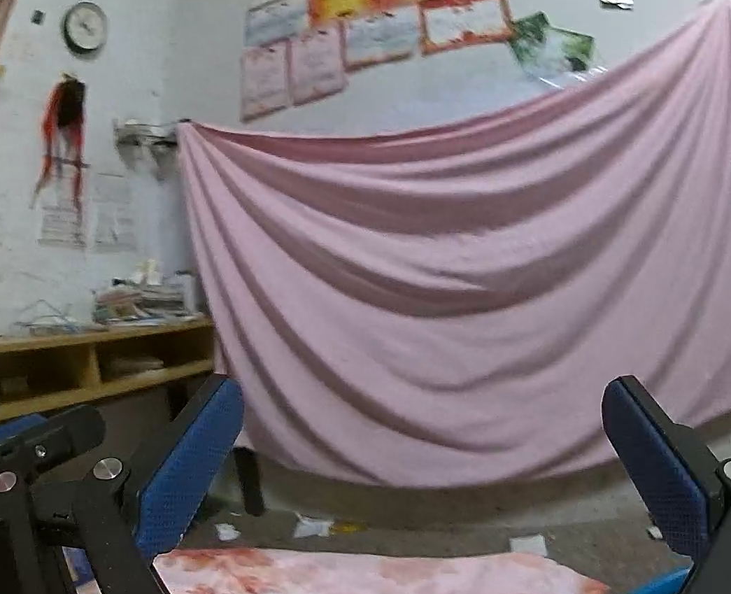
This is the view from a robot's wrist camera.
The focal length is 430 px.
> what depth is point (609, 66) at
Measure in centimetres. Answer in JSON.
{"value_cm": 91.7}
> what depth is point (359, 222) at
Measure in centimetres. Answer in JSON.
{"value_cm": 114.8}
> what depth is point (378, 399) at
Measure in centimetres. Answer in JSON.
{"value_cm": 109.3}
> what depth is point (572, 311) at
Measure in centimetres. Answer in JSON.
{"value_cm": 96.3}
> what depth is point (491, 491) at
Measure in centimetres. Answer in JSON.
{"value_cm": 111.2}
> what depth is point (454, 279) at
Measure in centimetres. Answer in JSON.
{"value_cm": 105.0}
